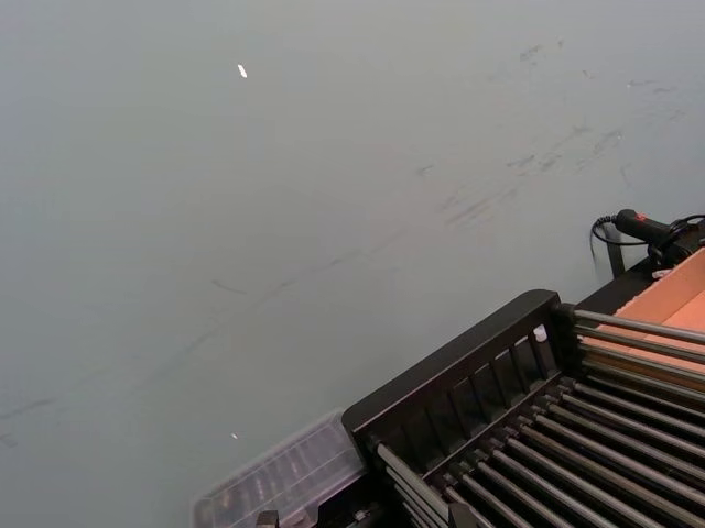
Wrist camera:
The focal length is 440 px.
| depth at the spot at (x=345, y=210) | 44.7 centimeters |
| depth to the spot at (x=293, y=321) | 46.6 centimeters |
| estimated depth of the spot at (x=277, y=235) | 43.1 centimeters |
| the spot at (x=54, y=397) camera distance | 41.5 centimeters |
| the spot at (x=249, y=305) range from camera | 44.4 centimeters |
